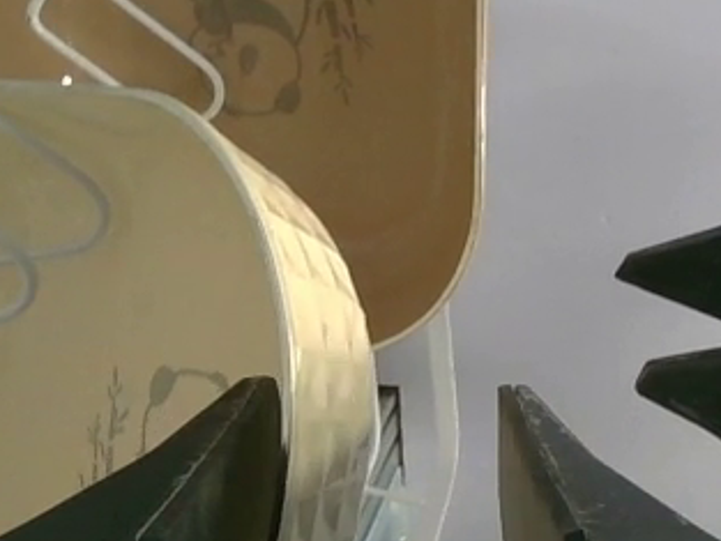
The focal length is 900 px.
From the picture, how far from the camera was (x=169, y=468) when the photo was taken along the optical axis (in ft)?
0.343

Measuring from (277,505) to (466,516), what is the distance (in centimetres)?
68.2

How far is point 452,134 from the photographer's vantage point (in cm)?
21.8

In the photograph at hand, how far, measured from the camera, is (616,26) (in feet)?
1.848

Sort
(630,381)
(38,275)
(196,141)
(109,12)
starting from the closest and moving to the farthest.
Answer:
(196,141)
(38,275)
(109,12)
(630,381)

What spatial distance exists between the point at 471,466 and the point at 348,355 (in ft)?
2.072

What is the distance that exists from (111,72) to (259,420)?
5.79 inches

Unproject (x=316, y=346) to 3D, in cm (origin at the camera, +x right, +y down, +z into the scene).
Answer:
(-0.7, 1.2, 14.3)

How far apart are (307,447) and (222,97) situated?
133 mm

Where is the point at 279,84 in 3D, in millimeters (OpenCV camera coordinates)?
(-21, -49, 239)

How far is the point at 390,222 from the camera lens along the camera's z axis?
229 mm

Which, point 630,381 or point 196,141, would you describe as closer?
point 196,141

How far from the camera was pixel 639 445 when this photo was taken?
0.692 meters

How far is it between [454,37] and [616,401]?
1.727 feet

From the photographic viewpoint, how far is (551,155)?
0.614m

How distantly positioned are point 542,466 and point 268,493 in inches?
1.73

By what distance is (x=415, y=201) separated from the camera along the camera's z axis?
0.225 meters

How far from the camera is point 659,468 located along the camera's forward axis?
695 millimetres

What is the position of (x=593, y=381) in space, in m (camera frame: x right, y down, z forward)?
(0.180, 0.085, 0.681)

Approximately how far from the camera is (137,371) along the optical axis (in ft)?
0.644

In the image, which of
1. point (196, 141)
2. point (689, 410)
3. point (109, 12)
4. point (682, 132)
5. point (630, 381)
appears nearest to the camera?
point (196, 141)

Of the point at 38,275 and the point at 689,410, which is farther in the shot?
the point at 689,410

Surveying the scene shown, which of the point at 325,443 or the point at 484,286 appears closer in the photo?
the point at 325,443
